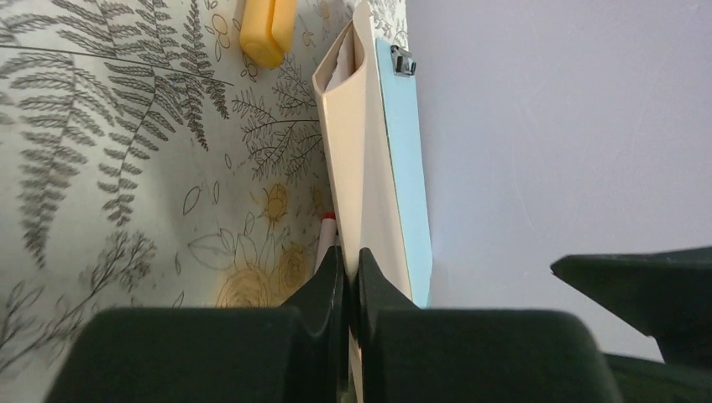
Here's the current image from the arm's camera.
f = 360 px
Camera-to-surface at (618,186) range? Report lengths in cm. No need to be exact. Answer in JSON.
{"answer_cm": 48}
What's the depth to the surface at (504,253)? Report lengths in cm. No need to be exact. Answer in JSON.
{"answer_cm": 55}
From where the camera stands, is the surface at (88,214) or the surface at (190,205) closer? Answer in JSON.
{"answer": "surface at (88,214)"}
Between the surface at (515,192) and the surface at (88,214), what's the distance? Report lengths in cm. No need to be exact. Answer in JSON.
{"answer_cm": 53}
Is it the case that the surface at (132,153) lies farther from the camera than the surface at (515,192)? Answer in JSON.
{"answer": false}
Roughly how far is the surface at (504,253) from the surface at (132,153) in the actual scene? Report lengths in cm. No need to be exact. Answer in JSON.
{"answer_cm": 53}
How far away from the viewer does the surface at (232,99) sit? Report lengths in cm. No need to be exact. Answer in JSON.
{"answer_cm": 16}
